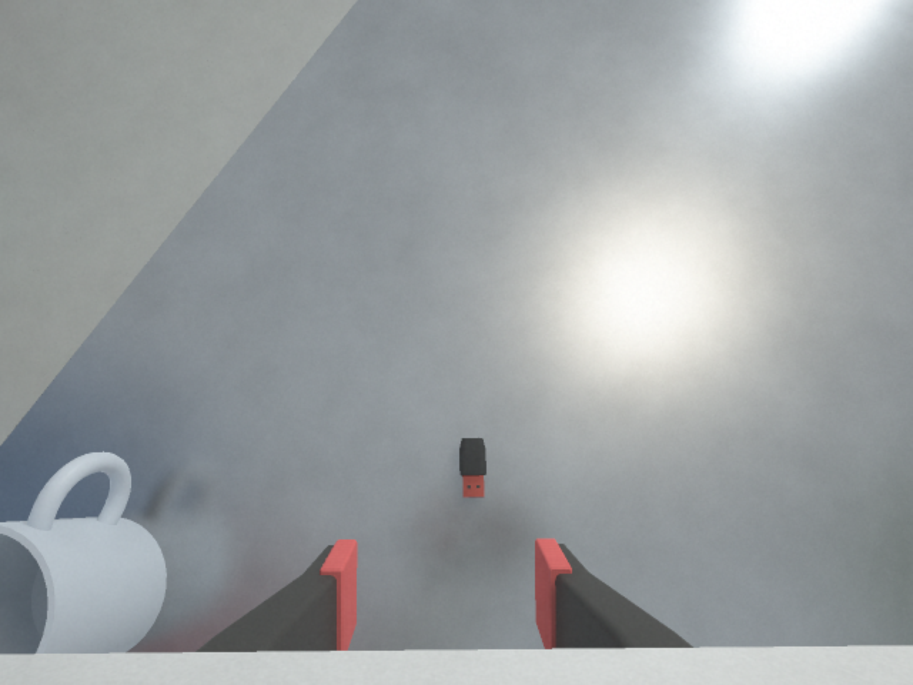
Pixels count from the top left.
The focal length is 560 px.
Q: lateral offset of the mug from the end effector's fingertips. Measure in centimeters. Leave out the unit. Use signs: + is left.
16.4
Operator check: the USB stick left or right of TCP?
right
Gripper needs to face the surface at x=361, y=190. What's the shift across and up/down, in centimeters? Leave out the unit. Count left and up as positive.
5.7, 16.8
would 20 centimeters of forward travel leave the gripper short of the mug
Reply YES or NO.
NO
